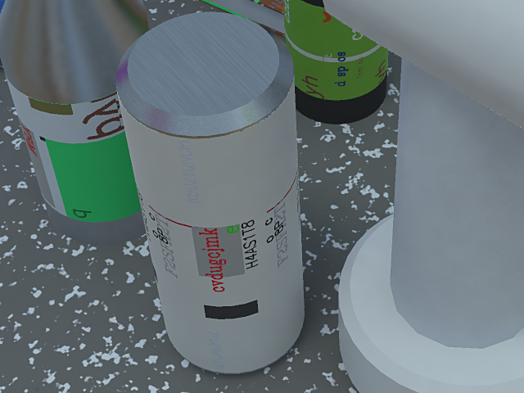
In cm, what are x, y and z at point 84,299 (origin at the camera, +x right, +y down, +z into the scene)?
(-7.0, 4.0, 44.9)

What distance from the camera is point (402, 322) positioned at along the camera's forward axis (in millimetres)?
392

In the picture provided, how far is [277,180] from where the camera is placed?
351 millimetres

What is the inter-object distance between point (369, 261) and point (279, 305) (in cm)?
3.8

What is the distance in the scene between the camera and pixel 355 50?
0.47 m

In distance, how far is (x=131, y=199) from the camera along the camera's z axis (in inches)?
17.71

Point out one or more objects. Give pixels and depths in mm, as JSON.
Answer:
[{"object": "can", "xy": [218, 185], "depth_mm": 339}]

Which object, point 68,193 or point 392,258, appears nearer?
point 392,258

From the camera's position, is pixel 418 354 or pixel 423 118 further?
pixel 418 354

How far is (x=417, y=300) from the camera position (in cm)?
37.6

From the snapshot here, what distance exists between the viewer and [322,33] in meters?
0.47

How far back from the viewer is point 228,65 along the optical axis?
335mm

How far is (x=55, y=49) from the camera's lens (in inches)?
15.41

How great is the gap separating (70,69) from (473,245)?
0.15 metres

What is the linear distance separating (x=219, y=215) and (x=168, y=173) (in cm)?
2.2

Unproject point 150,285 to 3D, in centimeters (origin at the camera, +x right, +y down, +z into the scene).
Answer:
(-4.4, 3.5, 45.2)

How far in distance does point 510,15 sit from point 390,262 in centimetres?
16.2
